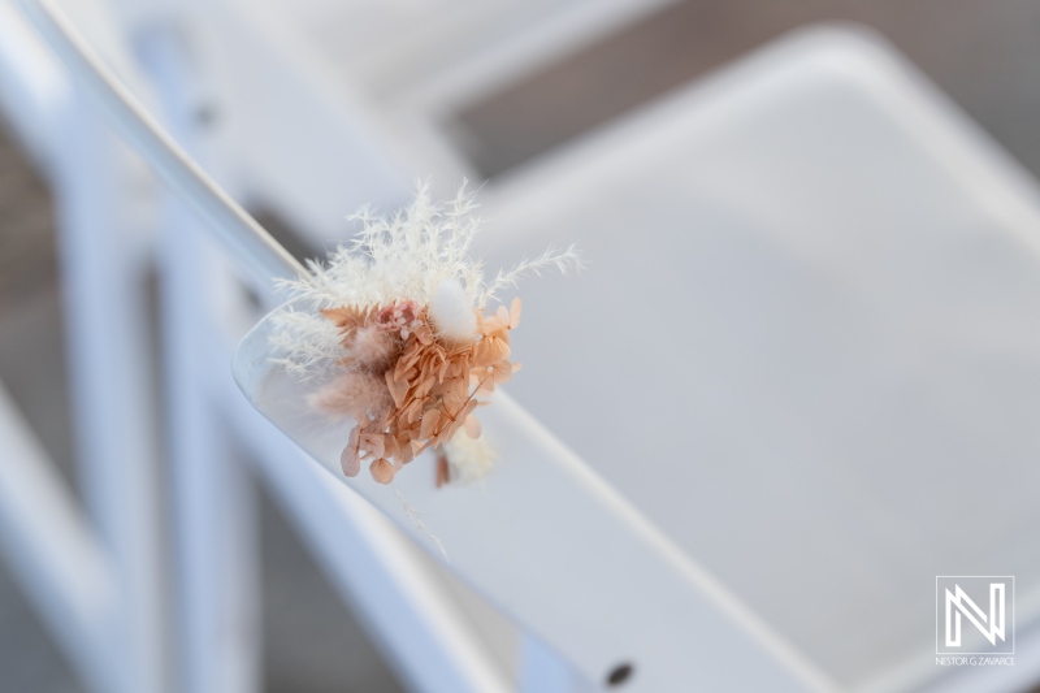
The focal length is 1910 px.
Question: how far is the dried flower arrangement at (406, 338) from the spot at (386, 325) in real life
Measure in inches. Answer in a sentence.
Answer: The actual distance between the spot at (386, 325) and the dried flower arrangement at (406, 338) is close to 0.3 inches.

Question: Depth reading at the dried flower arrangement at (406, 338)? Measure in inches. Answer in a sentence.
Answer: From where the picture was taken, the dried flower arrangement at (406, 338) is about 27.4 inches away.

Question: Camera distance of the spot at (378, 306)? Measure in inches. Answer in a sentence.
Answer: Relative to the camera, the spot at (378, 306) sits at a depth of 27.6 inches.

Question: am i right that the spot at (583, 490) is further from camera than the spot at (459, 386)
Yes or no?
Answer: yes

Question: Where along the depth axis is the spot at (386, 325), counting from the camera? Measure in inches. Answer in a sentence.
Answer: The depth at the spot at (386, 325) is 27.3 inches.

